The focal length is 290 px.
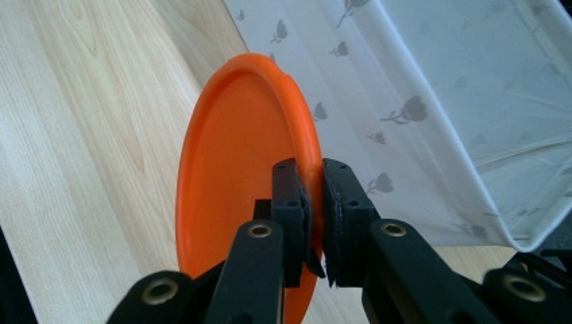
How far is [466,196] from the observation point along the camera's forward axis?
0.20 m

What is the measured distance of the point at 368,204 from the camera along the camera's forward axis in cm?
8.0

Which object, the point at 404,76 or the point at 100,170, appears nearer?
the point at 404,76

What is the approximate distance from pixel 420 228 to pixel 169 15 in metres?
0.37

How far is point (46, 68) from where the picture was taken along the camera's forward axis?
0.30 metres

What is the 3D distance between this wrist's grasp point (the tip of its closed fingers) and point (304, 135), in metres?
0.02

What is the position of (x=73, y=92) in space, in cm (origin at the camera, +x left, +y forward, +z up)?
(22.1, 30.3, 7.2)

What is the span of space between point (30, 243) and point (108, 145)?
4.27 inches

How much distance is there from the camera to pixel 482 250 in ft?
1.40

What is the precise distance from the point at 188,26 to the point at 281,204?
363mm

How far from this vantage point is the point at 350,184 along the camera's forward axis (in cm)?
9.1

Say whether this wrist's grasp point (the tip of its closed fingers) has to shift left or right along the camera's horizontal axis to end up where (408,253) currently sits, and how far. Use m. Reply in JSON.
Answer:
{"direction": "right", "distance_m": 0.018}

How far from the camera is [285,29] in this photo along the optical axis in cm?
30.0

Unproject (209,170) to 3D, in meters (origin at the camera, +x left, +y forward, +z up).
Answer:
(0.058, 0.226, -0.007)

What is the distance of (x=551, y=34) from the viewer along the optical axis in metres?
0.34

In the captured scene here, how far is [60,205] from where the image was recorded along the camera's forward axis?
0.27 m

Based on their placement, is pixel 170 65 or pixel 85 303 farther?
pixel 170 65

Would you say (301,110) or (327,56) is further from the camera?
(327,56)

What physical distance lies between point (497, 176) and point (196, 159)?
376 millimetres

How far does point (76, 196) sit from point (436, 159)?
0.32 metres

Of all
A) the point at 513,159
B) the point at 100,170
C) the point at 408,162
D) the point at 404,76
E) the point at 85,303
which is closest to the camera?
the point at 404,76

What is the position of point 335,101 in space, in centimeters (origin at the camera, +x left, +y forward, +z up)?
(-4.7, 27.5, 5.6)

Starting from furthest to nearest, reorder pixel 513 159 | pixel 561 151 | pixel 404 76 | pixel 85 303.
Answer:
pixel 513 159
pixel 561 151
pixel 85 303
pixel 404 76

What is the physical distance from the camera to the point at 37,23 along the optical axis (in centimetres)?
31.1

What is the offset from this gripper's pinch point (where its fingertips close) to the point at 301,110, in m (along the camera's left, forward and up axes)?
(0.002, 0.010, 0.028)

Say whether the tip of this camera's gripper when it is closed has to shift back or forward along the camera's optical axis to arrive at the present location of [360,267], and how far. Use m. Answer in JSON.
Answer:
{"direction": "back", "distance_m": 0.032}

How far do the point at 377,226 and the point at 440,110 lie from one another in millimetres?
157
